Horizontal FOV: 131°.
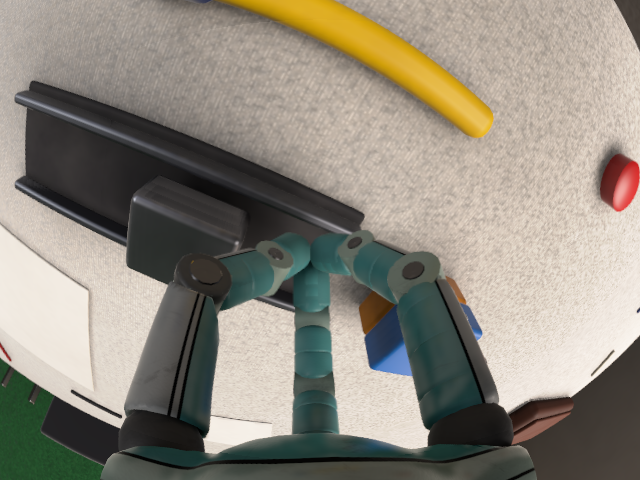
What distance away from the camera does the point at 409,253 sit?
0.290 ft

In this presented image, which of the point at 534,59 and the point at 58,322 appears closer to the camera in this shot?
the point at 534,59

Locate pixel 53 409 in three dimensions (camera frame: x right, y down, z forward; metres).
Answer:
(-1.269, 0.807, 0.719)

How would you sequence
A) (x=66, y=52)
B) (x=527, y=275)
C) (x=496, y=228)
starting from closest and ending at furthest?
1. (x=66, y=52)
2. (x=496, y=228)
3. (x=527, y=275)

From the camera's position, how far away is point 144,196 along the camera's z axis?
0.11 meters

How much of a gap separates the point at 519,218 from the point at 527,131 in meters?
0.07

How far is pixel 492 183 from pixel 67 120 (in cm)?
27.2

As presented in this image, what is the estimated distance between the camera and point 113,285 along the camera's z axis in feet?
0.66

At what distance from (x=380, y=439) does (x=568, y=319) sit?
40.8 centimetres

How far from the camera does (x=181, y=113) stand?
0.13m

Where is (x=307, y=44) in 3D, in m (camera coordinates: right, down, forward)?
(-0.006, -0.098, 0.118)

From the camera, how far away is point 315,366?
11.4 centimetres

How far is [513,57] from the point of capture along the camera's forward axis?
11.5cm

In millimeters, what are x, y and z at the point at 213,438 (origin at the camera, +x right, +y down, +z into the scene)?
(-211, 393, 431)

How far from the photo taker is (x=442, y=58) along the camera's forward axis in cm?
12.1

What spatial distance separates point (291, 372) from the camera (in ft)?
0.91

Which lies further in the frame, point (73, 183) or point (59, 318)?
point (59, 318)

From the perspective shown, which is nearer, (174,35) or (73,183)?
(174,35)

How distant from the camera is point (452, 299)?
6.7 cm

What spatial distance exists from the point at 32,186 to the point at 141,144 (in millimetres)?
123

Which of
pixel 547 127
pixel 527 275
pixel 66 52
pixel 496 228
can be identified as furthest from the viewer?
pixel 527 275

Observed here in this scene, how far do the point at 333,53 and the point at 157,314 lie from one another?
0.14 meters

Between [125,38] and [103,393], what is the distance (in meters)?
0.55
